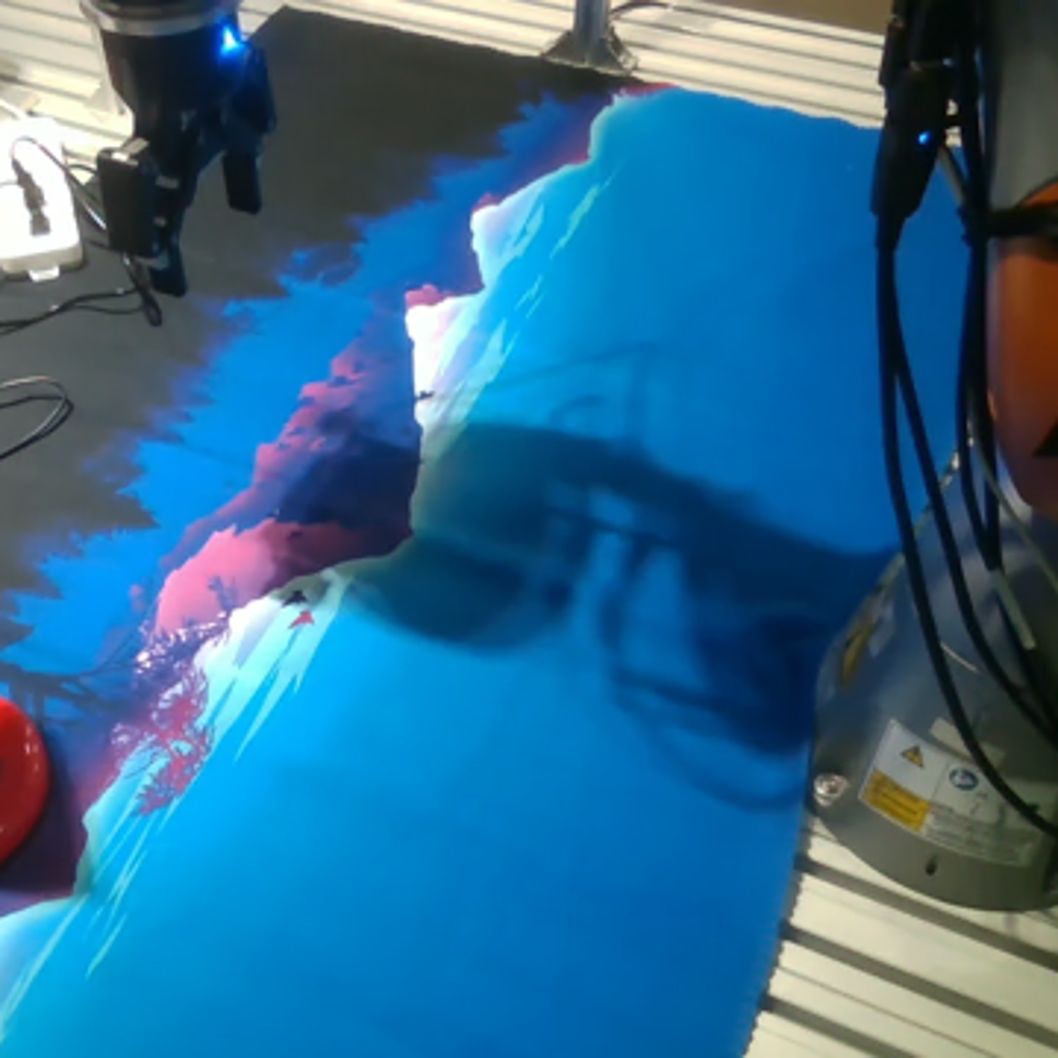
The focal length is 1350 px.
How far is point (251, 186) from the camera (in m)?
0.844
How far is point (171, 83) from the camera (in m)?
0.712
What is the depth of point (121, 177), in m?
0.726
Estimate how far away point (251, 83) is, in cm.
80.6
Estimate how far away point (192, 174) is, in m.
0.761
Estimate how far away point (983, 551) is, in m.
0.675
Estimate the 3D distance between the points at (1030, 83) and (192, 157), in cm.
43.6
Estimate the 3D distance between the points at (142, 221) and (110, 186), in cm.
2.5
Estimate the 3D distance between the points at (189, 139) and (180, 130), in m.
0.008
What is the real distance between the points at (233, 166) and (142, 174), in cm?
12.5
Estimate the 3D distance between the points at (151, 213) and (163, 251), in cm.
3.6
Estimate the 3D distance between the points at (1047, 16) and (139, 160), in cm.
43.9
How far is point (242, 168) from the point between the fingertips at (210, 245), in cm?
5.2
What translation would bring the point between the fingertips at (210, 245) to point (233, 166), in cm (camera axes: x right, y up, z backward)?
1.4, 5.0, -0.3
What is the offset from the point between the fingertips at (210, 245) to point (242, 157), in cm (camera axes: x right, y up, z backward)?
2.0, 5.3, 0.4
